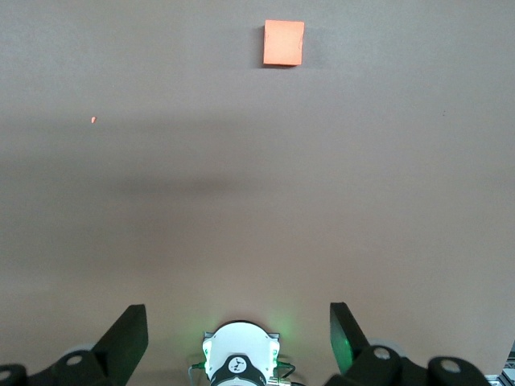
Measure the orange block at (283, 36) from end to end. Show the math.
Real span ≈ 6.6 cm
Endpoints: (282, 64), (284, 21)
Apparent span = sqrt((284 - 282)^2 + (64 - 21)^2) = 43 px
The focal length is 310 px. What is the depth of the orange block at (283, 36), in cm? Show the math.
Depth = focal length * real span / apparent span = 310 * 6.6 / 43 = 47.6 cm
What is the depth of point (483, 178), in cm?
61.1
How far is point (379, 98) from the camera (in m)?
0.560
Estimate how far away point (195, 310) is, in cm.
73.7
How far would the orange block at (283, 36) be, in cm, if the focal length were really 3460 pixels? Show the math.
Depth = focal length * real span / apparent span = 3460 * 6.6 / 43 = 531.1 cm
